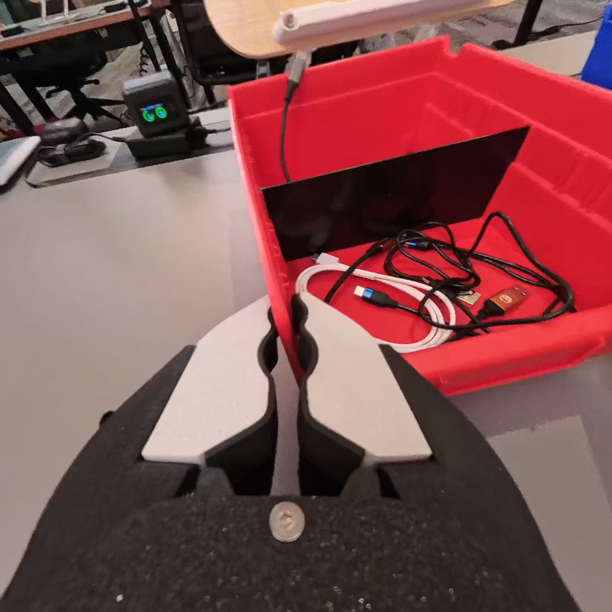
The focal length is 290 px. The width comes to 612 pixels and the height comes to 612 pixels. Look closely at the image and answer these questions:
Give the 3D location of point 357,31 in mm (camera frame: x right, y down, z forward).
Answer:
(50, -273, 311)

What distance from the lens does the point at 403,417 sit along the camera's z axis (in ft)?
0.233

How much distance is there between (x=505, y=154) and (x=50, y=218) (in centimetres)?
51.7

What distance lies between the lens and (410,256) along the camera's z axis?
240 millimetres

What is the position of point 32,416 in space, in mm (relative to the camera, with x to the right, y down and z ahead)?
(-208, 85, 206)

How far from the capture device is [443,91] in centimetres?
29.3

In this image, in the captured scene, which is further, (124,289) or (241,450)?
(124,289)

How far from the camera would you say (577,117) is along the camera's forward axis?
0.193 meters

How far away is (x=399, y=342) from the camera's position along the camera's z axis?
0.208m

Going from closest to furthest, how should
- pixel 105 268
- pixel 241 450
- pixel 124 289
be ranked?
pixel 241 450
pixel 124 289
pixel 105 268

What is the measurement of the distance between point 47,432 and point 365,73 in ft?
1.330

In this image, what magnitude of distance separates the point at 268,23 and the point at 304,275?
26.5 centimetres

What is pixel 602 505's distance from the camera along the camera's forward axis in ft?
0.487

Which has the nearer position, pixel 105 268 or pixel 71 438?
pixel 71 438

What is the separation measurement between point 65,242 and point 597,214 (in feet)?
1.620

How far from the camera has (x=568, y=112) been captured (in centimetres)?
19.7

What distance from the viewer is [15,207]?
16.24 inches
